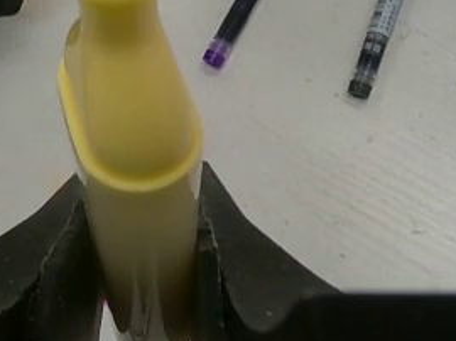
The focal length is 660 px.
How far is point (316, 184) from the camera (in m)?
0.280
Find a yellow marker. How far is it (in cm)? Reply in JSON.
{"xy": [127, 75], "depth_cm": 6.3}
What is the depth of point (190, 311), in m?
0.107
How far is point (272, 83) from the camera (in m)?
0.297
